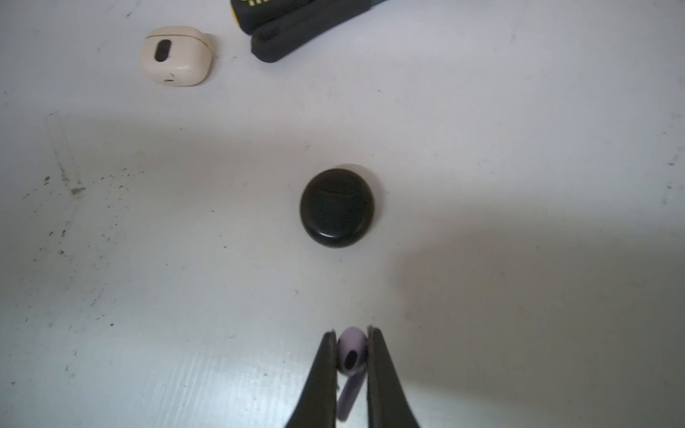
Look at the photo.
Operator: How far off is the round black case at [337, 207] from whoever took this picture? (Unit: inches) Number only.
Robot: 5.9
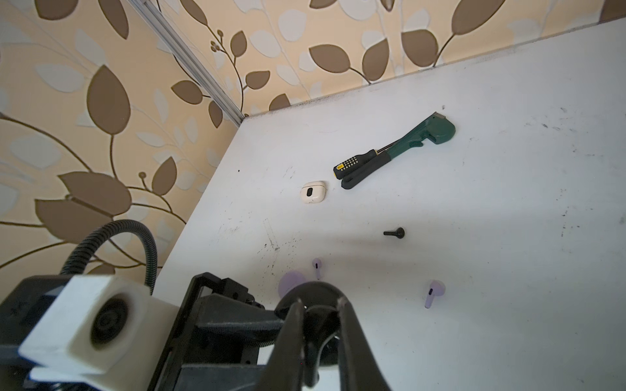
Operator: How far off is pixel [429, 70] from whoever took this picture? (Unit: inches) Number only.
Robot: 20.5
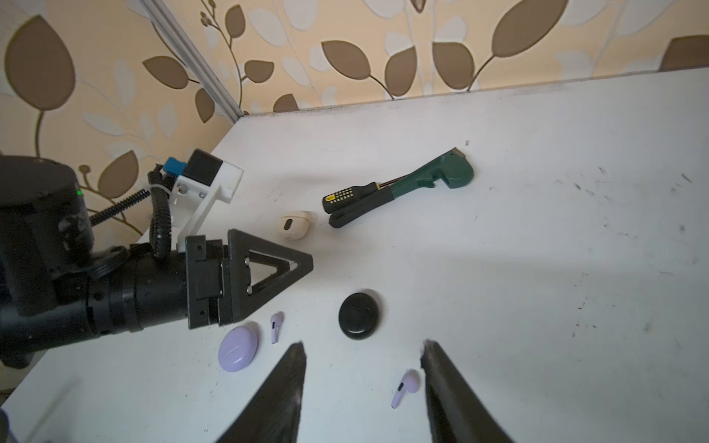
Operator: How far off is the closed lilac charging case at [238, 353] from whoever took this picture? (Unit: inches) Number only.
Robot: 12.0
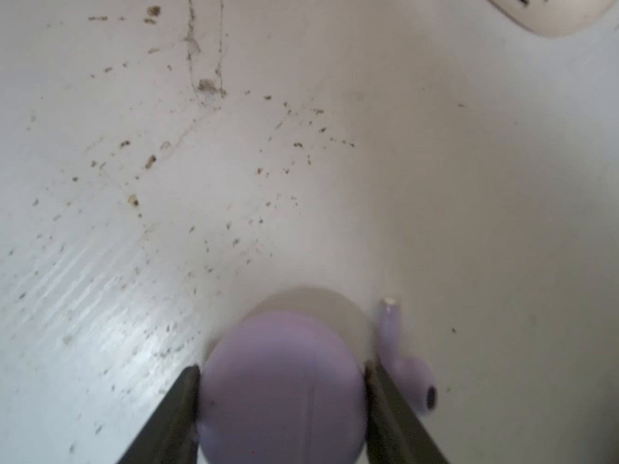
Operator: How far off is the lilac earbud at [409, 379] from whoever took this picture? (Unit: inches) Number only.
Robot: 4.2
